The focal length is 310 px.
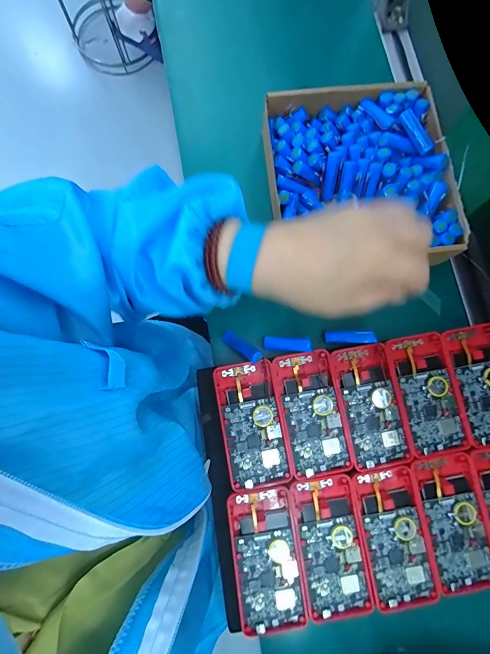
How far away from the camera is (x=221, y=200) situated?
9.03 inches

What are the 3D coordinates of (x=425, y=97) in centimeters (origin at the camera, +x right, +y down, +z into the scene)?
(20.7, -26.2, 35.1)

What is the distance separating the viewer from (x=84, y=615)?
0.564 ft

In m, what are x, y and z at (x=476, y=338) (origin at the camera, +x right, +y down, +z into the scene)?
(0.255, 0.013, 0.338)

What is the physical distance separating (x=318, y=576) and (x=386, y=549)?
7.1 cm

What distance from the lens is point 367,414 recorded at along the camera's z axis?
32.0 cm

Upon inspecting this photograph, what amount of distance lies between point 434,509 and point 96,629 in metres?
0.303

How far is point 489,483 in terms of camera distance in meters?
0.312

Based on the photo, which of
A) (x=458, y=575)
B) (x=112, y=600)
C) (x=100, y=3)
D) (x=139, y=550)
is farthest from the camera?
(x=100, y=3)

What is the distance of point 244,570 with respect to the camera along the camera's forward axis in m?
0.292

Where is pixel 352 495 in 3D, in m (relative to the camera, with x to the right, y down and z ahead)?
(0.107, 0.168, 0.307)

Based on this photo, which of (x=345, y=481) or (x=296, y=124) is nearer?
(x=345, y=481)

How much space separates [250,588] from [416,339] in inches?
11.82

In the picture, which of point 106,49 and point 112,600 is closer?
point 112,600

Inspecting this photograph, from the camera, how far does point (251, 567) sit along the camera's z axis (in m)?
0.292

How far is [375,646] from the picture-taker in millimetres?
308

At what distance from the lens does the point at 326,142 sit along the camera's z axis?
0.348m

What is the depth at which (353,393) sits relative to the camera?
323 mm

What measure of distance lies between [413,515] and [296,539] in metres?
0.118

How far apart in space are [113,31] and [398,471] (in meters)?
1.714

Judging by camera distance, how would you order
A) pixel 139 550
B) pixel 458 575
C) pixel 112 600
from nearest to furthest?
1. pixel 112 600
2. pixel 139 550
3. pixel 458 575

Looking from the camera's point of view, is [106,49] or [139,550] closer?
[139,550]

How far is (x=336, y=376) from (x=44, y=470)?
0.263 metres
